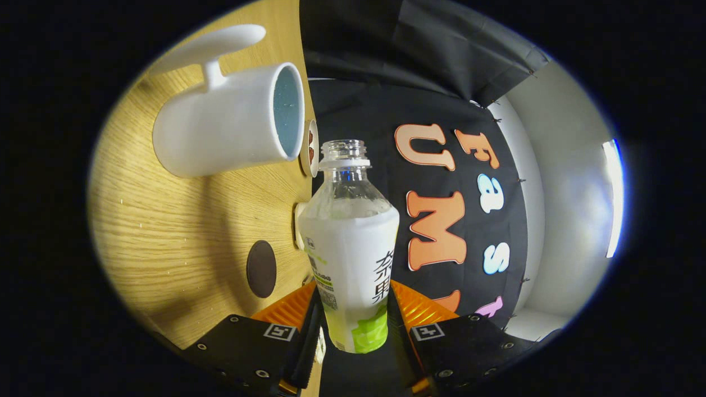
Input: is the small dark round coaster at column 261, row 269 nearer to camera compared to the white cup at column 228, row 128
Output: Nope.
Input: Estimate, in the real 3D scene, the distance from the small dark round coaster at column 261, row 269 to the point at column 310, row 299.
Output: 180 millimeters.
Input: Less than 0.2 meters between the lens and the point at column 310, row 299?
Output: Yep.
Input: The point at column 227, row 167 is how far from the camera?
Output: 100 millimeters.
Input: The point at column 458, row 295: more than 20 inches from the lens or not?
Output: Yep.
